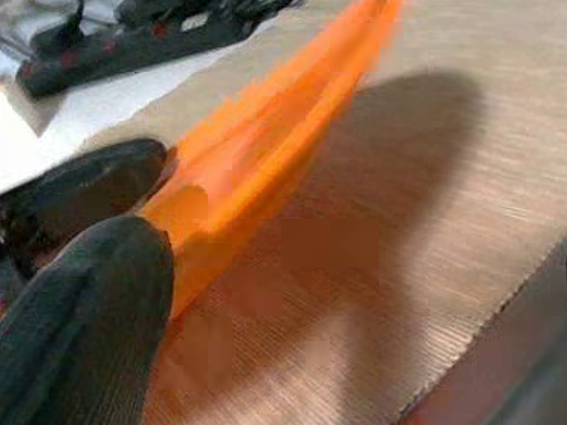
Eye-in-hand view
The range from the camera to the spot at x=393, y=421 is 15.8 centimeters.
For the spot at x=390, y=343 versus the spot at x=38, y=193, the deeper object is the spot at x=38, y=193.
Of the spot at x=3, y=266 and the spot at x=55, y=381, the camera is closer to the spot at x=55, y=381.
